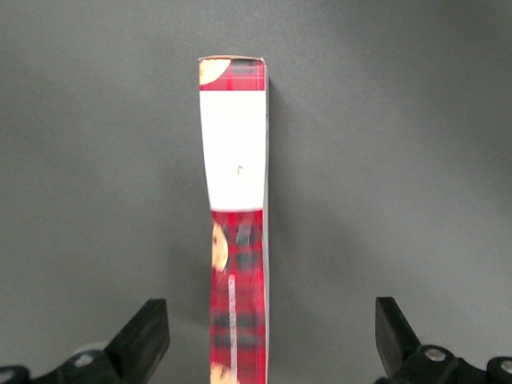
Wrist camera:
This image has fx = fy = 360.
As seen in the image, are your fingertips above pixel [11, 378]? Yes.
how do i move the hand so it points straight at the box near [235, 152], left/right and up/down 0.024m left, 0.062m up.
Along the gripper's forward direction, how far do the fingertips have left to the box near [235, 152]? Approx. 0.068m.
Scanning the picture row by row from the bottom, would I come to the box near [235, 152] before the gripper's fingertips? No.
